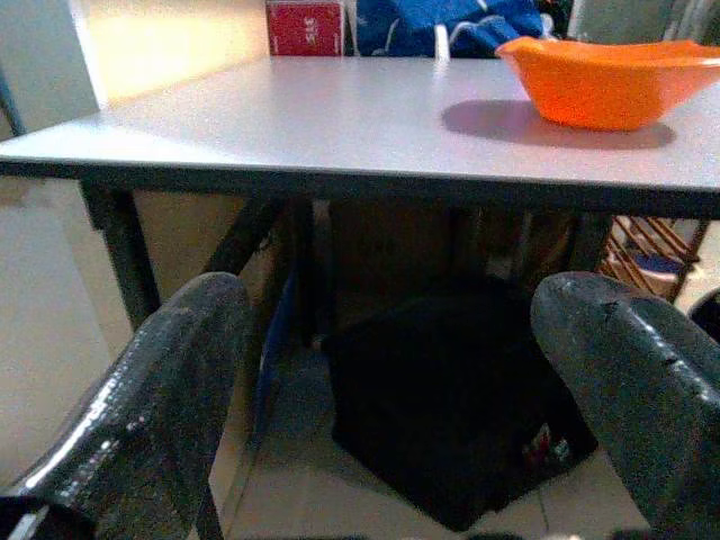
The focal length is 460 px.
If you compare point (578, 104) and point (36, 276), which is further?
point (36, 276)

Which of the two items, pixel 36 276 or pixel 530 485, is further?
pixel 530 485

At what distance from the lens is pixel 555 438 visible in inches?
33.76

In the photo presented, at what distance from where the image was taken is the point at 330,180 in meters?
0.29

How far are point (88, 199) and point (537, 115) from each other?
398 mm

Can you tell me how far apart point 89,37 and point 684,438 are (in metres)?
0.54

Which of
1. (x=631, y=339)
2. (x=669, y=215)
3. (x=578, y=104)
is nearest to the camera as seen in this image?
(x=631, y=339)

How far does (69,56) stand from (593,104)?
0.45m

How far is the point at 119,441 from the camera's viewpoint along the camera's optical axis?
0.06 metres

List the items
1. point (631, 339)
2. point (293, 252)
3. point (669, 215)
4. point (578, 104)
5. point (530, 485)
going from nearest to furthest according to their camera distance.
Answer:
point (631, 339)
point (669, 215)
point (578, 104)
point (530, 485)
point (293, 252)

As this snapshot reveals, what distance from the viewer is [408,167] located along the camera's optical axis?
0.950 ft

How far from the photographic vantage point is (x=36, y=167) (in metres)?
0.32

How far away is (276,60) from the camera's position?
84.5 cm

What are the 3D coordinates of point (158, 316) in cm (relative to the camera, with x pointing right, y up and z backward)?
(-3.2, -0.8, -7.4)

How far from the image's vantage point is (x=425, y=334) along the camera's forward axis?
911mm

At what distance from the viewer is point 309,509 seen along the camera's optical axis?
0.82m

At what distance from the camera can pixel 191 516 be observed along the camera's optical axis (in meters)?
0.07

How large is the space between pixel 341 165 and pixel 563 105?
19.9cm

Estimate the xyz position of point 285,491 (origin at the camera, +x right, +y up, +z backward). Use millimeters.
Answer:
(-139, -420, -851)

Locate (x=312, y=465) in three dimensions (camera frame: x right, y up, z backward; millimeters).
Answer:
(-93, -391, -894)

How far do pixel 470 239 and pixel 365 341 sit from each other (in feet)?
1.36

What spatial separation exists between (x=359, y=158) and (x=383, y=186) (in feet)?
0.12

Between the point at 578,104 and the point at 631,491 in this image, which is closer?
the point at 631,491
